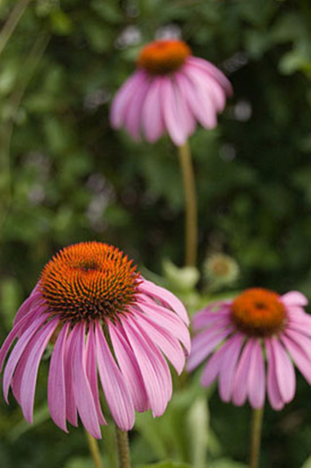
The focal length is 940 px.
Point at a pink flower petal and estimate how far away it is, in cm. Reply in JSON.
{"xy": [84, 384], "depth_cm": 32.2}
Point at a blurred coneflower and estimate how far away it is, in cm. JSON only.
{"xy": [172, 110], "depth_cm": 52.5}
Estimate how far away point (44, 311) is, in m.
0.35
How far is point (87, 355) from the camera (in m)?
0.33
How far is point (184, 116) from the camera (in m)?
0.52
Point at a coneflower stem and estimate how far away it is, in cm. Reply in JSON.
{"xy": [189, 205], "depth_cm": 57.8}
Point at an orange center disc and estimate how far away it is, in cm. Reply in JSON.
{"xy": [89, 282], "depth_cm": 34.7}
